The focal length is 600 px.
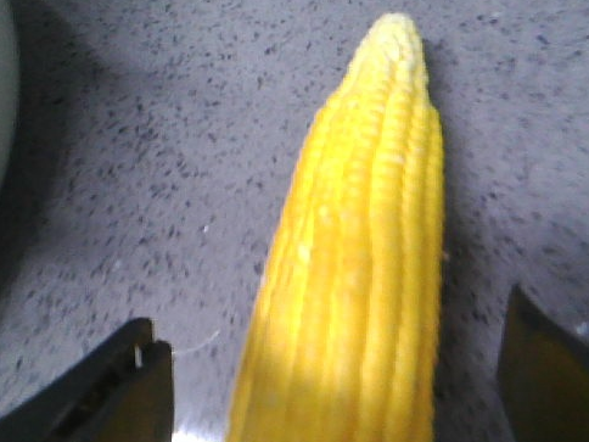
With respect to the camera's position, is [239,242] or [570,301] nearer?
[570,301]

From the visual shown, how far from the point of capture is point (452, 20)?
21.1cm

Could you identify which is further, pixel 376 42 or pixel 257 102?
pixel 257 102

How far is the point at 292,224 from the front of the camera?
0.159 metres

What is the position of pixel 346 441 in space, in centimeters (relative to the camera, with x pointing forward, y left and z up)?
(13.3, -1.1, -4.8)

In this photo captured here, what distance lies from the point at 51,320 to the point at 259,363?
9.6 cm

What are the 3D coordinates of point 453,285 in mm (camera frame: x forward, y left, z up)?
(183, -49, -20)

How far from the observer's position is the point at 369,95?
0.549ft

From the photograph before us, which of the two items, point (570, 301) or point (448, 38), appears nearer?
point (570, 301)

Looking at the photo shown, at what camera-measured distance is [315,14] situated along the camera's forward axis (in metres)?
0.224

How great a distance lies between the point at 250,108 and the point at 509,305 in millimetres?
111

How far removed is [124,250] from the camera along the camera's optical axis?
0.211 m

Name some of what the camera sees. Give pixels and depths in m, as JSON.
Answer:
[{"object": "corn", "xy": [355, 280], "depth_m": 0.145}]

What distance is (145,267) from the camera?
20.7 centimetres

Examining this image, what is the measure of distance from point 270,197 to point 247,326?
0.044 m

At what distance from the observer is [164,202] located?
8.39 inches

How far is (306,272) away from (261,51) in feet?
0.355

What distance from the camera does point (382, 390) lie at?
0.453 ft
